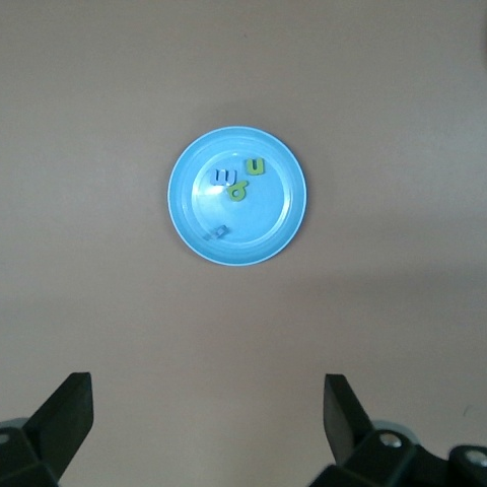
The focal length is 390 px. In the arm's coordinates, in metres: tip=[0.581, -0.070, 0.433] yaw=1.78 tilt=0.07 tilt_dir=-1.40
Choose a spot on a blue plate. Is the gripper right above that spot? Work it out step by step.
Blue plate: at (236, 187)
Going straight down, the gripper lands at: (246, 265)
Error right in the image ≈ -0.011 m
Error up in the image ≈ 0.115 m
Image right, in the arm's axes = (cos(yaw), sin(yaw)) = (cos(1.78), sin(1.78)) = (-0.208, 0.978)
Image up, in the arm's axes = (-sin(yaw), cos(yaw)) = (-0.978, -0.208)
Move = error right · image right + error up · image up = -0.011 · (-0.208, 0.978) + 0.115 · (-0.978, -0.208) = (-0.110, -0.035) m
Target = tip + move = (0.581, -0.070) + (-0.110, -0.035) = (0.471, -0.105) m
Length of the move = √((-0.110)² + (-0.035)²) = 0.115 m
Lined up (within 0.02 m)? 0.115 ≥ 0.02, so no
